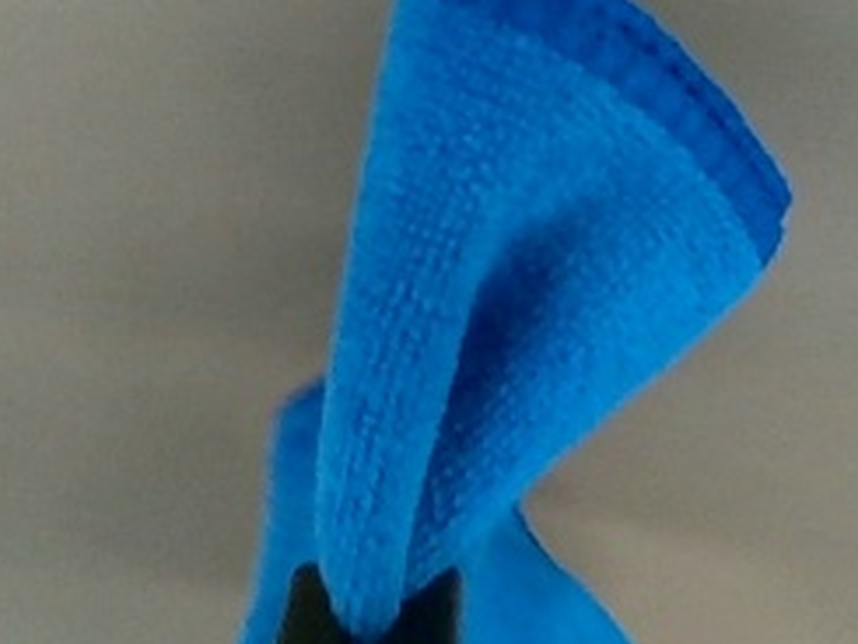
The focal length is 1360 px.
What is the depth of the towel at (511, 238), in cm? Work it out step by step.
True size ≈ 4.4 cm
Edges: (354, 203), (743, 290)
Size in pixels = √((743 − 354)² + (290 − 203)²) = 399 px
Depth = focal length × true size / size in pixels = 1360 × 4.4 / 399 = 15.0 cm
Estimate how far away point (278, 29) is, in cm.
28.4
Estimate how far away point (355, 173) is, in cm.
29.0
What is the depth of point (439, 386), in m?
0.142
